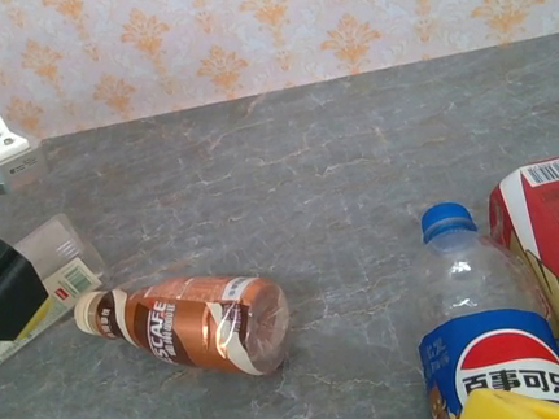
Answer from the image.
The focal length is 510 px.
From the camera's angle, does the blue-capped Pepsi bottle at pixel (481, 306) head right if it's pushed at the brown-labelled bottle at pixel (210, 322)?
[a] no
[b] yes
a
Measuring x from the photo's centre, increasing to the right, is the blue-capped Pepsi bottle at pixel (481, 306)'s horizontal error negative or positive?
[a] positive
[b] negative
a
